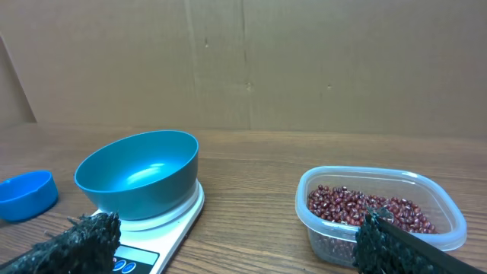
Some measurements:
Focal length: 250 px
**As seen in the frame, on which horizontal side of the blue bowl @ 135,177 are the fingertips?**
right

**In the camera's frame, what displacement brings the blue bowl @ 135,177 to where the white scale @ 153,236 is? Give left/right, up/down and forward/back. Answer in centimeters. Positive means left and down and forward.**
[-6.2, 6.0, -9.3]

